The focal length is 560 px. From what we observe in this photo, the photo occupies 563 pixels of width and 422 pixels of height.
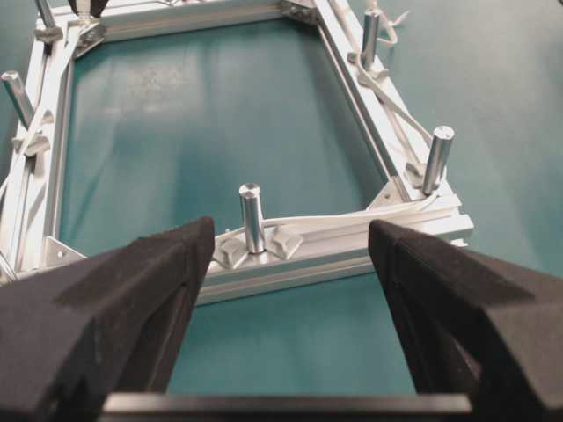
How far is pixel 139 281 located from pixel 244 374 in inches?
9.01

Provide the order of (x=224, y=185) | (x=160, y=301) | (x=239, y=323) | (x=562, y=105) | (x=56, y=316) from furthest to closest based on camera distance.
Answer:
(x=562, y=105), (x=224, y=185), (x=239, y=323), (x=160, y=301), (x=56, y=316)

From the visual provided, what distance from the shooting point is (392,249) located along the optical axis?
15.1cm

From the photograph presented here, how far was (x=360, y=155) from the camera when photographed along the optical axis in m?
0.45

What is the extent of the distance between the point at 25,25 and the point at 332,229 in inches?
17.82

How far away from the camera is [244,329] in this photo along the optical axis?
0.35 meters

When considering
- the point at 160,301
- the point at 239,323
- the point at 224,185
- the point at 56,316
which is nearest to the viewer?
the point at 56,316

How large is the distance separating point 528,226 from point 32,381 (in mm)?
375

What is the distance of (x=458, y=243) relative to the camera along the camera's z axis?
360 millimetres

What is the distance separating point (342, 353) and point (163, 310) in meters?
0.21

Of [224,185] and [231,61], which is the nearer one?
[224,185]

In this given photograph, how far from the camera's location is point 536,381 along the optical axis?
0.09 meters

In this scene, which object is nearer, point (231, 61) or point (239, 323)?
point (239, 323)

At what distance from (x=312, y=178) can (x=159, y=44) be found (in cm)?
24.7

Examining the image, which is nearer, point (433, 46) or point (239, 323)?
point (239, 323)

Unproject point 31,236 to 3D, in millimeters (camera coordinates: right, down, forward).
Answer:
(-159, 19, 368)

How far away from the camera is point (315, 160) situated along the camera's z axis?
447mm

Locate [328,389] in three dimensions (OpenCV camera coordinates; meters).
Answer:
(0.032, 0.103, 0.318)

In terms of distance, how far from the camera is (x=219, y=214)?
413mm

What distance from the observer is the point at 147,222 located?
0.41m

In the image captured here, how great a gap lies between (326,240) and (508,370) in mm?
263

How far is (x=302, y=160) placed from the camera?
0.45 metres

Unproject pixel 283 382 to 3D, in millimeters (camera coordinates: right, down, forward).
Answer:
(7, 101, 322)
